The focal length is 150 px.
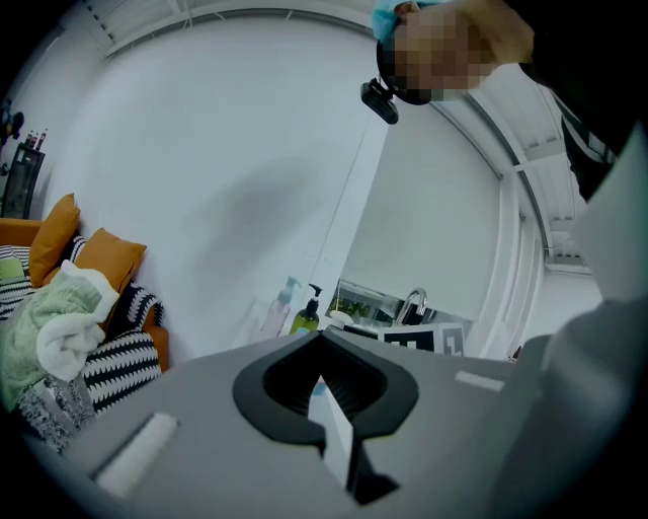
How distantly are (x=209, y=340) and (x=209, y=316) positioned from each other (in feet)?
0.326

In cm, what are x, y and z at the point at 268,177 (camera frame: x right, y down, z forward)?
(-17.0, -26.5, 46.2)

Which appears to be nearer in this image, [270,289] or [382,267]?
[270,289]

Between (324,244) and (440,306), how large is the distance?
0.937 m

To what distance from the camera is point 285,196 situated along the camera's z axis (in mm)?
475

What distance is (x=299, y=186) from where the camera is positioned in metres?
0.480

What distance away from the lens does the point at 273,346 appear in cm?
8.2

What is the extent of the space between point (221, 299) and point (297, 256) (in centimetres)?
30.0

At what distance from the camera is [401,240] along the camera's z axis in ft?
2.446

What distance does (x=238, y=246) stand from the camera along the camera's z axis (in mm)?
459

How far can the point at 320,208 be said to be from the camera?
49.6 centimetres

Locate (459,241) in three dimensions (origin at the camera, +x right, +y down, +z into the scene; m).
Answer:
(0.962, -0.108, 0.839)

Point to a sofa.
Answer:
(156, 339)

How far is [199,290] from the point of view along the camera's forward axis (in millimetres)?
442

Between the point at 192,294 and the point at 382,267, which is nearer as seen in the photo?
the point at 192,294

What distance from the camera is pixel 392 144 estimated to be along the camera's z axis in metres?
0.712

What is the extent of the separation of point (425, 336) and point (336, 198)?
1.566ft

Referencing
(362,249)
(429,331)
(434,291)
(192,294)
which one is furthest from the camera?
(434,291)
